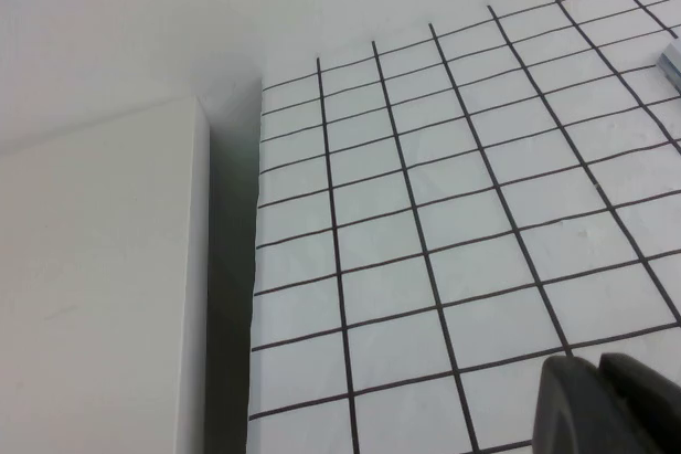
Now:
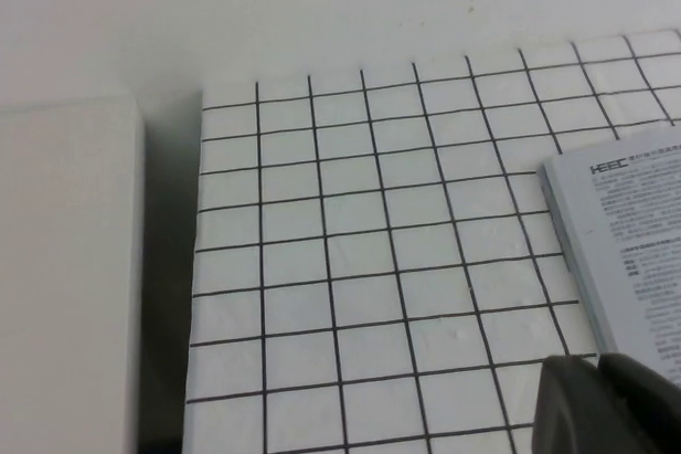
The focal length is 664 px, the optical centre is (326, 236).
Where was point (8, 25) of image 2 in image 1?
[59, 26]
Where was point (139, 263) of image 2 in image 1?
[200, 237]
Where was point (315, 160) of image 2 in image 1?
[386, 106]
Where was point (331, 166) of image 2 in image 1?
[404, 107]
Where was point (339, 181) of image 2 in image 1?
[415, 118]
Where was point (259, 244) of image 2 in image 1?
[329, 189]
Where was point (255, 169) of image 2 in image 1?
[320, 126]
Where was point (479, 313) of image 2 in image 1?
[613, 208]
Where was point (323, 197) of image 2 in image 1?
[398, 135]
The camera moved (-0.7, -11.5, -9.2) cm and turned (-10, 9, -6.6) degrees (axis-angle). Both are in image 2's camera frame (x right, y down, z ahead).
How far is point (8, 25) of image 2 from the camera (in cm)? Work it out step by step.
In image 1: (59, 26)
Lens distortion: small
Without the rotation = (59, 26) rotated by (10, -9, 6.6) degrees = (-62, -177)
Parallax in y = -177 - 25 = -202 px
Pixels from centre = -177 - 236 = -413 px
Depth = (focal length * move down - pixels from centre * move ahead) / parallax = (664 * (-11.5) - (-413) * (-9.2)) / (-202) = (-7636 - 3799.6) / (-202) = -11435.6 / (-202) = 56.6 cm
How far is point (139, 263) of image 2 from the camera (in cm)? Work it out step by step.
In image 1: (200, 237)
Lens distortion: small
Without the rotation = (200, 237) rotated by (10, -9, 6.6) degrees = (92, 96)
Parallax in y = 96 - 263 = -167 px
Pixels from centre = 96 - 236 = -140 px
Depth = (focal length * move down - pixels from centre * move ahead) / parallax = (664 * (-11.5) - (-140) * (-9.2)) / (-167) = (-7636 - 1288) / (-167) = -8924 / (-167) = 53.4 cm
